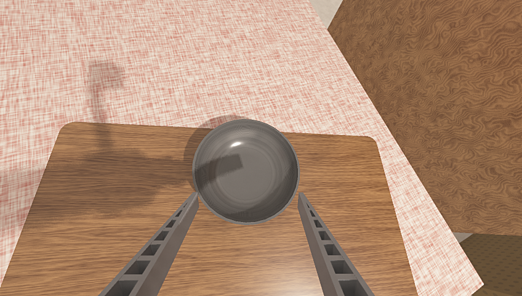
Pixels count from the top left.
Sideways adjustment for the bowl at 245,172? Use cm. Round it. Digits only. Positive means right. -1
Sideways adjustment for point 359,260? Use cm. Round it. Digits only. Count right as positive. 15
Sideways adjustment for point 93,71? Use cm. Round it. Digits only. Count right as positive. -26
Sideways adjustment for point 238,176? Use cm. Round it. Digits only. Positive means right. -2
